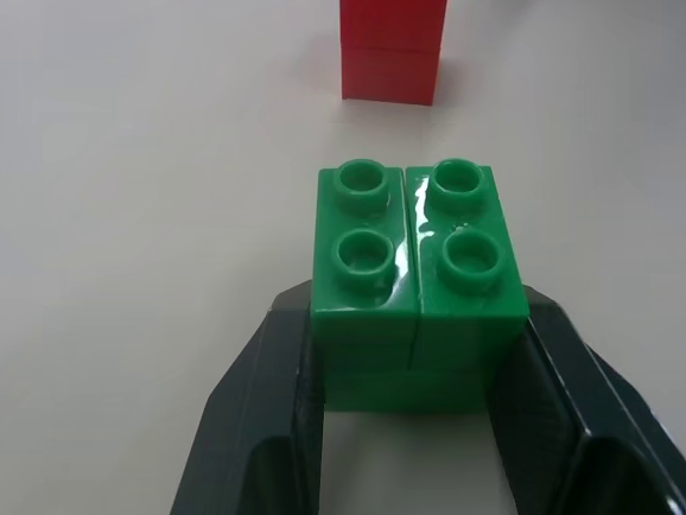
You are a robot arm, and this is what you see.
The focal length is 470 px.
The spot at (507, 355) lies at roughly 8cm from the camera.
The estimated depth of the spot at (337, 241) from the camera is 7cm.
The spot at (286, 303) appears at a camera distance of 8cm.
In camera coordinates, the spot at (379, 183) has a depth of 8cm.
Of the spot at (413, 262) and the spot at (303, 61), the one nearer the lens is the spot at (413, 262).
The spot at (656, 455) appears at a camera distance of 6cm.
The actual distance between the spot at (303, 61) and the spot at (286, 303) is close to 11cm.
Measured point to point, the spot at (379, 183) and the spot at (507, 355) are 4cm apart.
